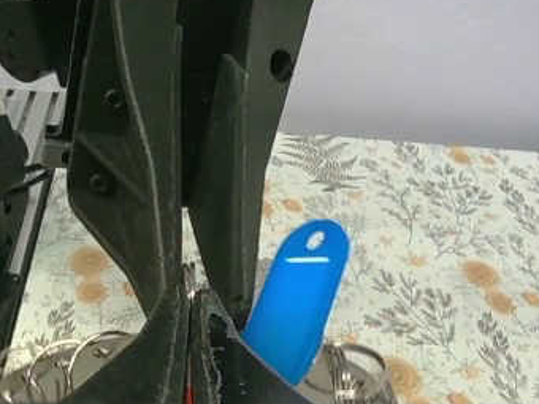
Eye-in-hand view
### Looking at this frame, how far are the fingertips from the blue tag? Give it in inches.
1.0 in

